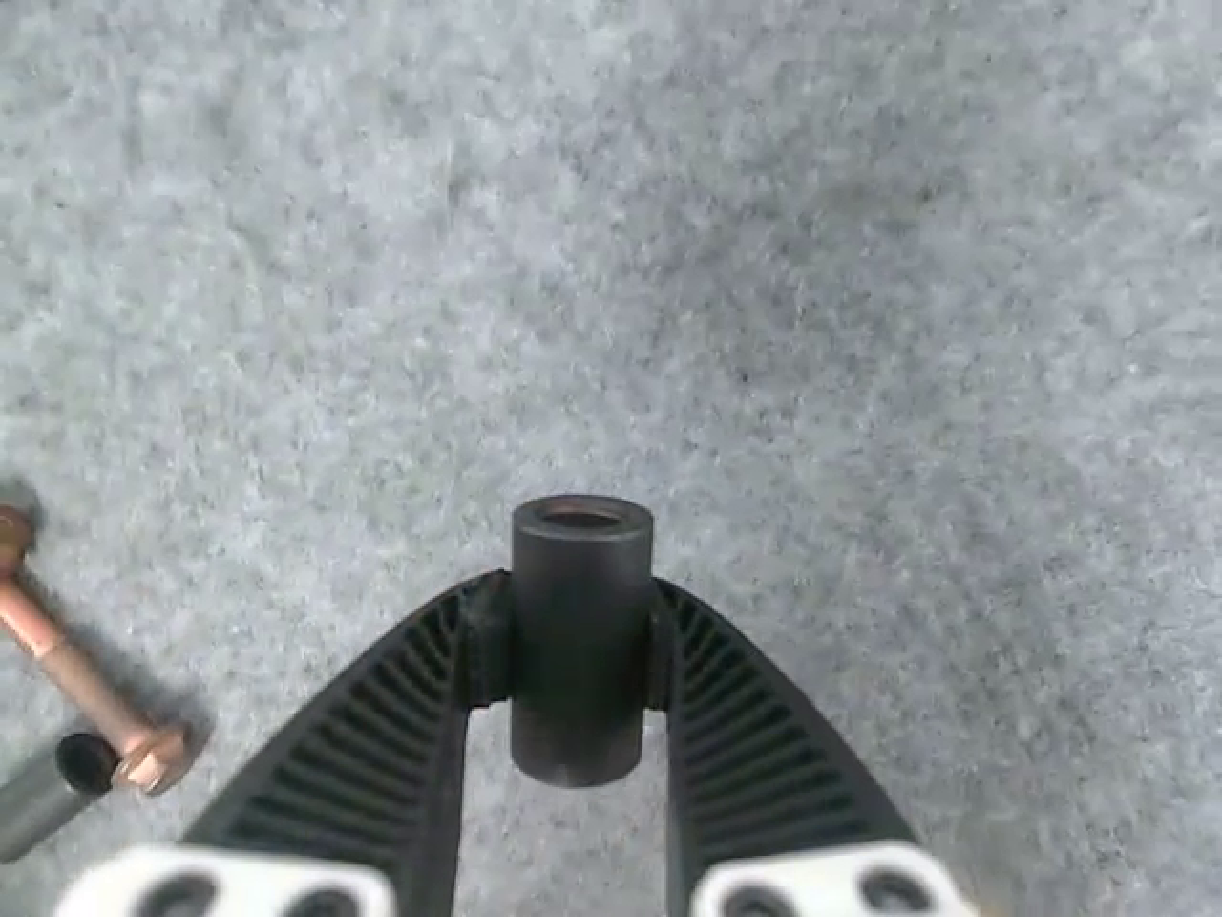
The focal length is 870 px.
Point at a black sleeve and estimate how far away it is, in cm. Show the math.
Location: (579, 679)
Opposite edges: (516, 640), (652, 640)
Span in pixels = 652 - 516 = 136 px
Real span ~ 1.9 cm
Depth = focal length * real span / span in pixels = 870 * 1.9 / 136 = 12.2 cm
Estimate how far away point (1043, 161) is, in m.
0.191
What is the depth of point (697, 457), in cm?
20.5
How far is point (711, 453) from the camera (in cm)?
20.4
